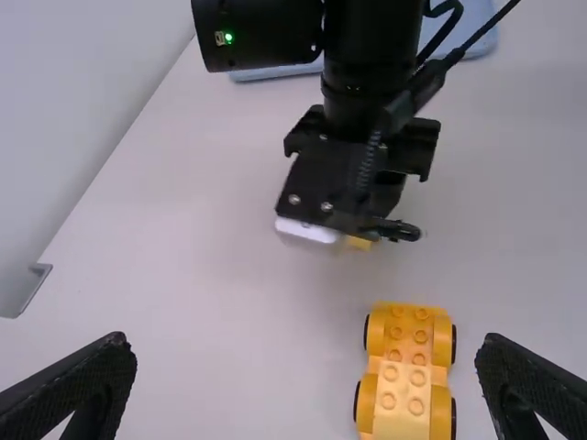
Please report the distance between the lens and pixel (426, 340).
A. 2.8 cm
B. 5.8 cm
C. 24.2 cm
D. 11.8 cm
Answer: C
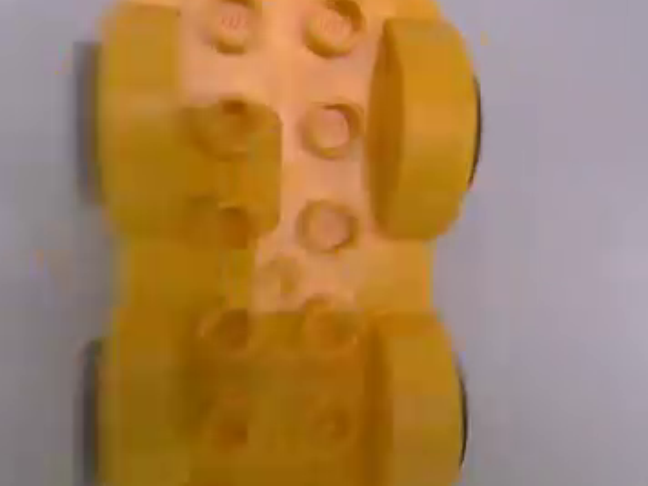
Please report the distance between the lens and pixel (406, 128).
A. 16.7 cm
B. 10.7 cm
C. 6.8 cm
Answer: B
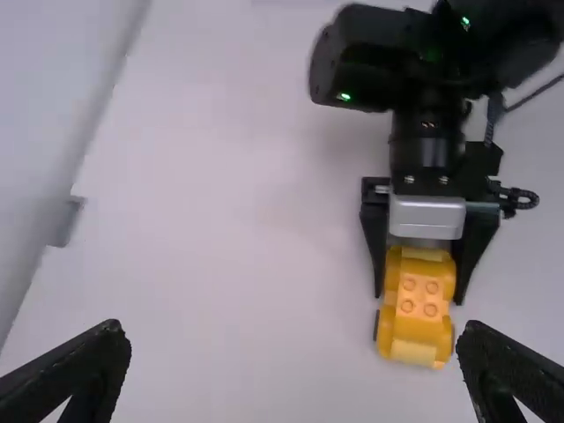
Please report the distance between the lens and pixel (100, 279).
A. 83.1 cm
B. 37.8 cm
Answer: B
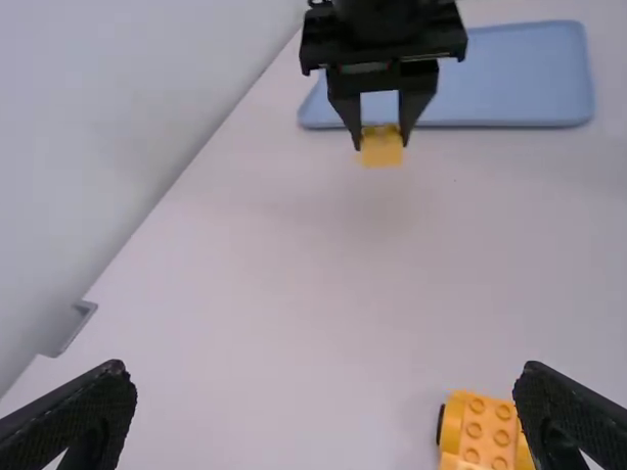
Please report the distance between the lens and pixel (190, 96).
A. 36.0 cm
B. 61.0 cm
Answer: B
